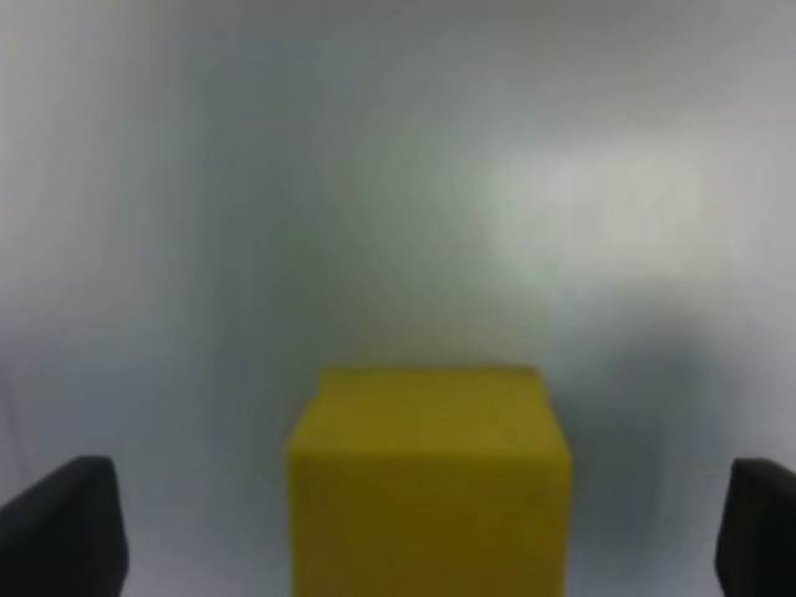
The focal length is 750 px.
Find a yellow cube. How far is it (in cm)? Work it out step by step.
Location: (429, 478)
Endpoints: (289, 482), (570, 482)
Size in pixels = 570 − 289 = 281 px
Physical size ≈ 4.3 cm
Distance = focal length × physical size / size in pixels = 750 × 4.3 / 281 = 11.5 cm
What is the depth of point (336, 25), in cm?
12.9
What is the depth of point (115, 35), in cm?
13.1
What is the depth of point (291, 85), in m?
0.132
